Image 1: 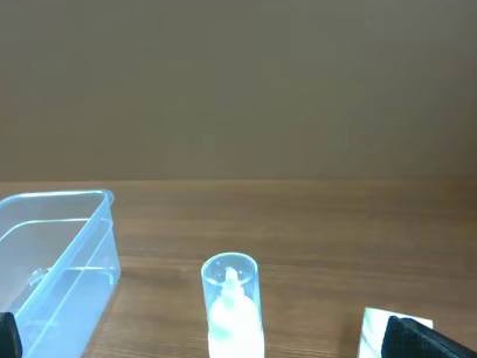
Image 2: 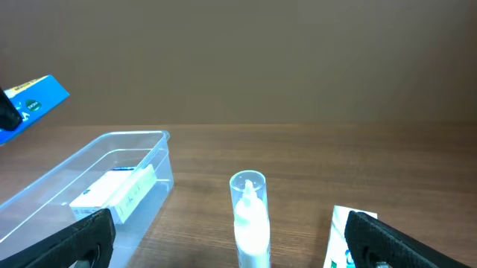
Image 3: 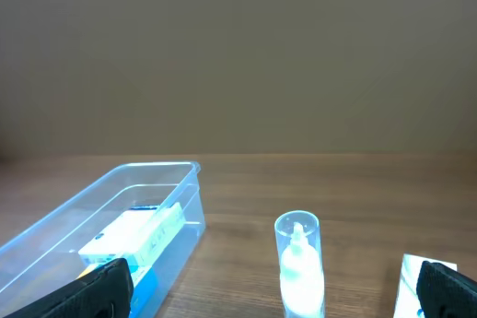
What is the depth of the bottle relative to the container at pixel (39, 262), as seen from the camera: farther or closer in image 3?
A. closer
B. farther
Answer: A
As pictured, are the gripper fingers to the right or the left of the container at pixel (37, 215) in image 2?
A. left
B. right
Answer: B
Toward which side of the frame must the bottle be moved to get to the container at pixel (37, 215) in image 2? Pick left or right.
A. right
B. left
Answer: B
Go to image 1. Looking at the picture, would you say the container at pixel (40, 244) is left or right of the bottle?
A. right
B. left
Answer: B
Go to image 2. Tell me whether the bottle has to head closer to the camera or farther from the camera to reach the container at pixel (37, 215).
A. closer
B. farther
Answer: B
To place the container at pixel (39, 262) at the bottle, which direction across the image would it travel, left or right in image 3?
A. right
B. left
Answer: A
